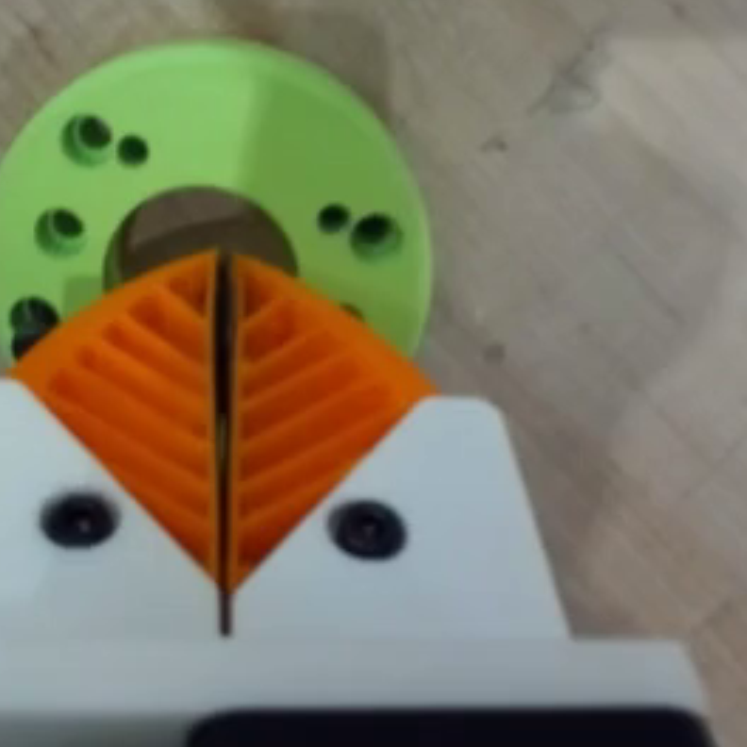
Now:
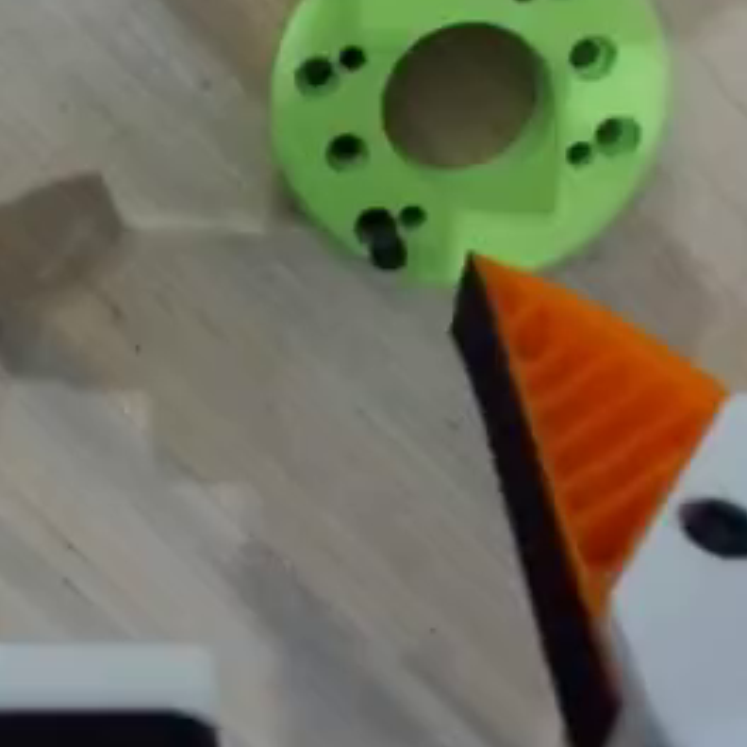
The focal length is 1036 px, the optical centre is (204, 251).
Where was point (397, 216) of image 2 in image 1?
moved
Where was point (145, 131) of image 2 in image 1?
out of view
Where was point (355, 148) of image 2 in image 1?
moved
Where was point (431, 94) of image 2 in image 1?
hidden
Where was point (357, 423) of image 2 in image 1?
hidden
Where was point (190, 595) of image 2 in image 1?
out of view
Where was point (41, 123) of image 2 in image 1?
out of view
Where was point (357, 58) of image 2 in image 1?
moved
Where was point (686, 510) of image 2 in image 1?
on the gripper
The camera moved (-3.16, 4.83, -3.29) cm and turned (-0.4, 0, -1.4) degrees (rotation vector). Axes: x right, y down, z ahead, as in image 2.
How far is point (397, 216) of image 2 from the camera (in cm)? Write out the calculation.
In image 1: it moved, so can't triangulate
Estimated depth ≈ 24.8 cm
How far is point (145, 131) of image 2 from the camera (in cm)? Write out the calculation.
In image 1: out of view, so can't triangulate
Estimated depth ≈ 26.3 cm
